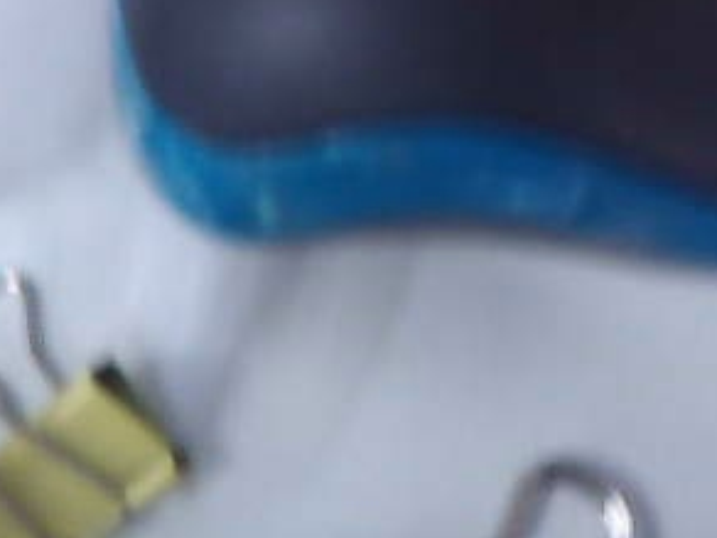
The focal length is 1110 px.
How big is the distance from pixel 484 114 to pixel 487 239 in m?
0.03

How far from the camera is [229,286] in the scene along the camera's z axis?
0.426 ft

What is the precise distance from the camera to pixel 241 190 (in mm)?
104

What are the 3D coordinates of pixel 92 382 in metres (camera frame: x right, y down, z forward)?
(-0.030, 0.012, 0.121)

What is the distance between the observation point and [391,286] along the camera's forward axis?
12.5 cm

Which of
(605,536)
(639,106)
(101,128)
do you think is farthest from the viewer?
(101,128)

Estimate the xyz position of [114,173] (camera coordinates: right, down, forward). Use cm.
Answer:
(-3.0, -1.2, 13.7)

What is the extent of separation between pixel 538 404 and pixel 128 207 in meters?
0.05

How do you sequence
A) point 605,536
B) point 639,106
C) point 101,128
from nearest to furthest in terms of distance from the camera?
point 639,106 → point 605,536 → point 101,128

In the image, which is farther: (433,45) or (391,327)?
(391,327)

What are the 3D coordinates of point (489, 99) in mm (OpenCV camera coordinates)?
(11, -14, 93)

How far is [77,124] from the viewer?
13.9 centimetres

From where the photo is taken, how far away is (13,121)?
141 millimetres

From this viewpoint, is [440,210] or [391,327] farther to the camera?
[391,327]

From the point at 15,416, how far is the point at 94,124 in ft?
0.12

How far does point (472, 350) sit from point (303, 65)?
0.04 meters

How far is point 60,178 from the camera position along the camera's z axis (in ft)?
0.45

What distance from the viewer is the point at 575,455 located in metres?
0.12

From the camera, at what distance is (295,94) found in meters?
0.10

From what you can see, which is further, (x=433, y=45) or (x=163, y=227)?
(x=163, y=227)

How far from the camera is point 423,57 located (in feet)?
0.31

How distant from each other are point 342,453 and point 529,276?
0.092 feet
